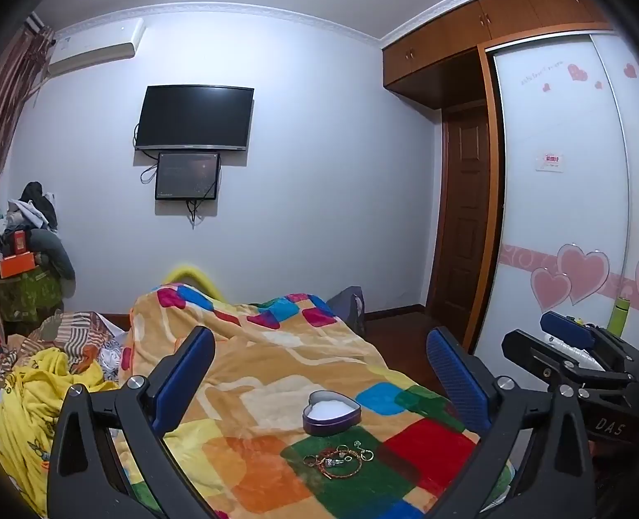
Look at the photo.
Operator: For this image, determine the depth of the point at <407, 145>. Report lengths in feet. Number only.
Robot: 6.5
Operator: For this image, determine the depth of the point at <172, 130>. Report lengths in feet. Number only.
Robot: 3.9
Operator: For this image, determine the depth of the point at <250, 82>. Report lengths in feet. Number only.
Robot: 4.5
Operator: For this image, determine the depth of the point at <130, 133>. Report lengths in feet. Number only.
Robot: 3.7
Operator: For this image, determine the depth of the point at <304, 372>. Report lengths in feet. Number only.
Robot: 1.7
Operator: For this image, determine the depth of the point at <171, 224>. Report lengths in feet. Number only.
Robot: 4.5
Operator: Give the depth of the point at <260, 149> relative to the camera. Report lengths in feet. Number only.
Robot: 5.0
Operator: Give the 3D distance separating the point at <407, 145> and the point at <260, 149>. Report lengths in feet. Number only.
Robot: 4.2
